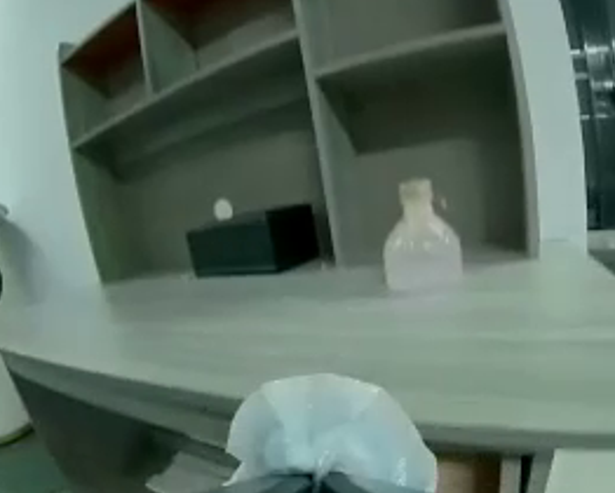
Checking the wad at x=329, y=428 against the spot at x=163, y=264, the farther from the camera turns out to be the spot at x=163, y=264.
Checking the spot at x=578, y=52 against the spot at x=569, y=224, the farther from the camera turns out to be the spot at x=578, y=52.
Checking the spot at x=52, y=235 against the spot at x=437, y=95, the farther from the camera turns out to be the spot at x=52, y=235.
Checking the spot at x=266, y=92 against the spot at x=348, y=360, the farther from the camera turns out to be the spot at x=266, y=92.
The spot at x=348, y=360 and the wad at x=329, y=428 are 0.116 metres apart.
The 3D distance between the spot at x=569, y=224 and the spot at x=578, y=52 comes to 2.964 metres.
